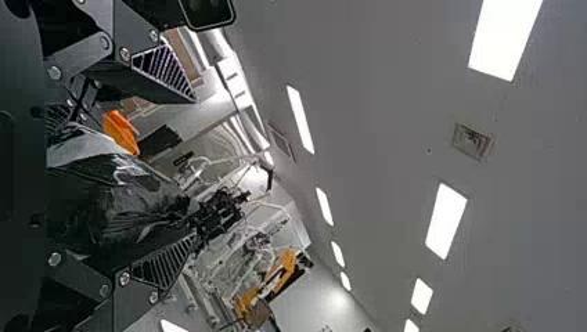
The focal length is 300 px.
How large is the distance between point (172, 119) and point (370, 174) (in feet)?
12.15

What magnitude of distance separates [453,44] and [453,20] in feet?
0.50

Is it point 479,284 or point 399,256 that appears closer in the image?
point 479,284

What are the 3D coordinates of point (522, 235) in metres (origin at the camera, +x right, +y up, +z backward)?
(1.754, -0.558, -2.329)

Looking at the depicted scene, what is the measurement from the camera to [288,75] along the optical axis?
13.432 feet

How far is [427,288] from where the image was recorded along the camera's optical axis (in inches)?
172.60

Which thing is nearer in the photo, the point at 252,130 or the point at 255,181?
the point at 255,181

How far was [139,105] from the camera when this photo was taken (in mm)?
3625

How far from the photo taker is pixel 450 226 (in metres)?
2.92

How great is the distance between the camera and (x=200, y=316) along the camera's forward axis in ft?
12.24

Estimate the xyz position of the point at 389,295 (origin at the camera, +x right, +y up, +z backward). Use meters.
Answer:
(1.824, -2.612, -5.966)

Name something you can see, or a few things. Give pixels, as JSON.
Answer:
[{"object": "packet", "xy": [114, 201]}]

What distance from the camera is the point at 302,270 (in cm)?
817.0

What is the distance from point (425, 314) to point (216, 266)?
3619 mm

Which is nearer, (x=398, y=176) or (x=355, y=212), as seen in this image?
(x=398, y=176)

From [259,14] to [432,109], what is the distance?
2.56 meters

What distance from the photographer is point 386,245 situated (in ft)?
15.41

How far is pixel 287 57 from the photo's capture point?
3844mm
